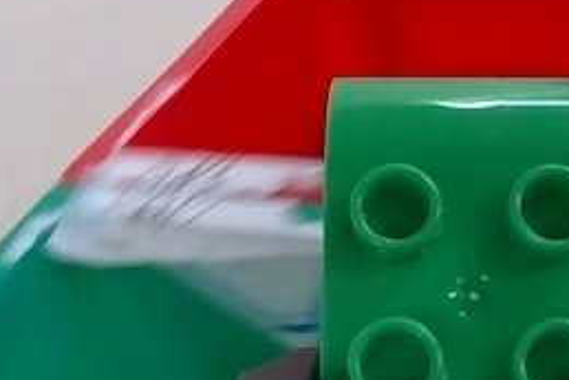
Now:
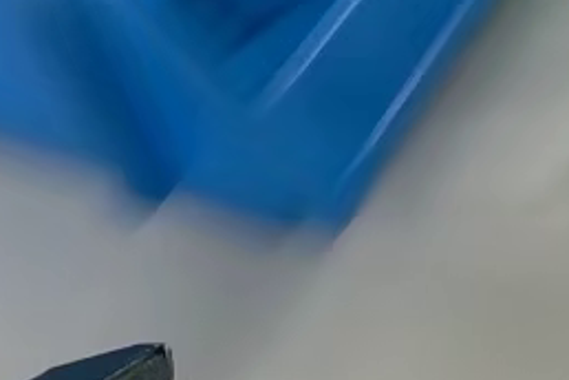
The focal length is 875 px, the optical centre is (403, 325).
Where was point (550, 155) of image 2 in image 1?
out of view
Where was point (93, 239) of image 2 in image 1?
out of view
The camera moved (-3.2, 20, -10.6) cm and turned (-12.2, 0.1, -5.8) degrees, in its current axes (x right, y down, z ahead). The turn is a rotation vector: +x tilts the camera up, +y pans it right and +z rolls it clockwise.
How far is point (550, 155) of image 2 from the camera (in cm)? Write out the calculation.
Match in image 1: out of view, so can't triangulate
Depth by eye ≈ 21.0 cm
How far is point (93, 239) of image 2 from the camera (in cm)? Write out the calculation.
Match in image 1: out of view, so can't triangulate
Depth by eye ≈ 22.1 cm
